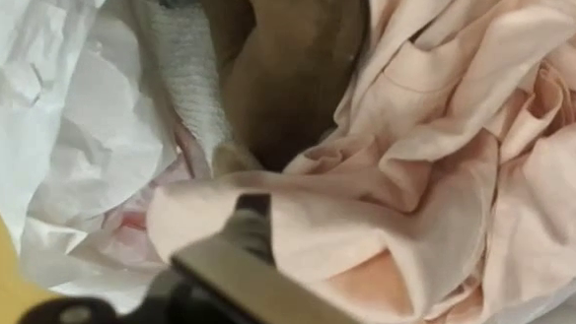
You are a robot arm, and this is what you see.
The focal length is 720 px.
[request] Find the distance between the spot at pixel <258, 205> and the spot at pixel <160, 322>. (Unit: m) No need to be exact. Reply in plain English.
[reply] ~0.04m
[request] Which one is closer up, the spot at pixel <160, 322> or the spot at pixel <258, 205>? Reply in plain English.
[reply] The spot at pixel <160, 322> is closer to the camera.
[request] How far away from the viewer does the spot at pixel <564, 165> sit in m? No need to be exact. Reply in plain English.
[reply] About 0.25m.
[request] In this photo, does the spot at pixel <257, 307> lie less than 0.15m from the point the shot was taken from? Write 1 for yes and 0 for no.
[reply] 1
[request] Straight-line distance, the spot at pixel <257, 307> to the spot at pixel <564, 165> in m? No need to be exact. Reply in plain English.
[reply] Estimated: 0.17m.
